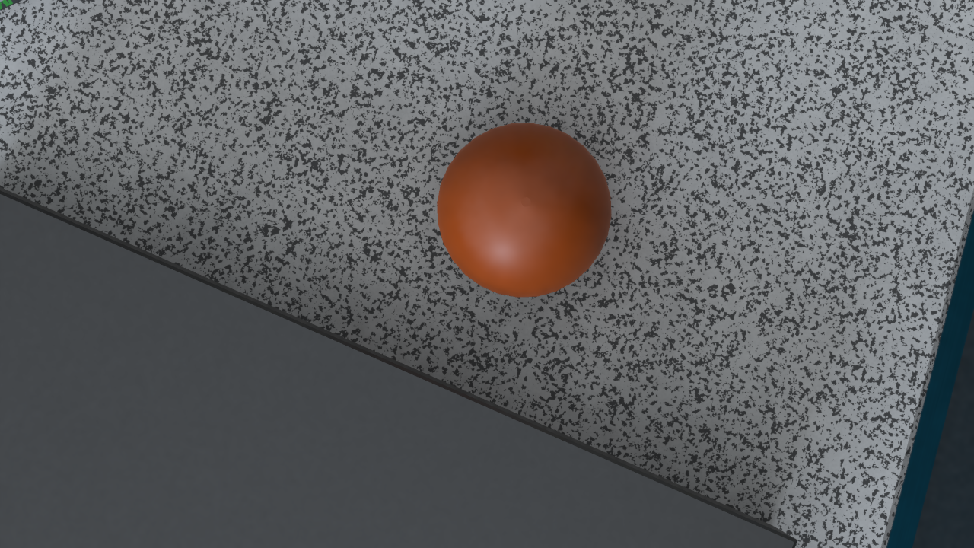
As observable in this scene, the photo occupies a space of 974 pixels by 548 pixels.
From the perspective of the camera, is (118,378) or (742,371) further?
(742,371)

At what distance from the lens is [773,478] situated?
453mm

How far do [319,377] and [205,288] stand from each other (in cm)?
3.6

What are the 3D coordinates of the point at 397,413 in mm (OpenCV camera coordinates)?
(-22, 35, 416)

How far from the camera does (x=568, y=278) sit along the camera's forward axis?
0.42 meters

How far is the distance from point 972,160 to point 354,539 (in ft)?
0.65

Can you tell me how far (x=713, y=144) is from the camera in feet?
1.50

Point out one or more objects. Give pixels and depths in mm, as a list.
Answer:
- ball [523,209]: 411 mm

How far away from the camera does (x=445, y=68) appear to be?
18.07 inches

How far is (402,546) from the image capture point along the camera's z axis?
41.4 cm

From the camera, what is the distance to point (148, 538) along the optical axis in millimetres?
415

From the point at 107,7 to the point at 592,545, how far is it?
0.20 metres

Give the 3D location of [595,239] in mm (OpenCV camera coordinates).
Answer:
(28, -9, 422)

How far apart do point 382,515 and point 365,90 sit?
0.12 metres

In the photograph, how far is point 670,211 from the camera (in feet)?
1.50

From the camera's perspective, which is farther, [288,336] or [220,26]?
[220,26]

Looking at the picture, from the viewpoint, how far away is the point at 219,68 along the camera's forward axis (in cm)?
45.9
